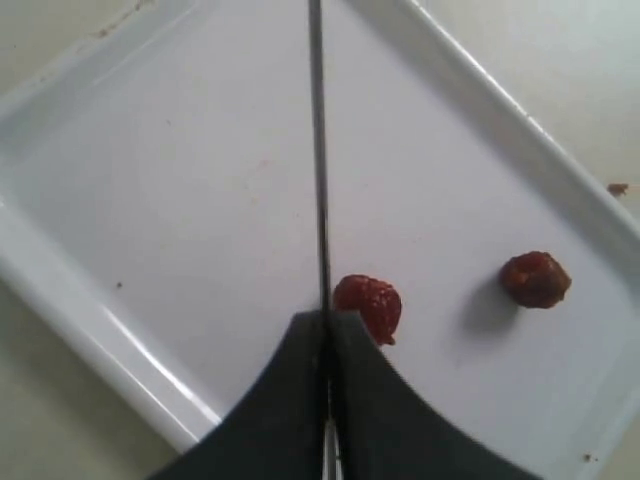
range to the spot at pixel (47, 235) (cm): 18.0
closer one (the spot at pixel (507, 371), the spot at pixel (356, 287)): spot at pixel (356, 287)
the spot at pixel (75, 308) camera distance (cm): 17.3
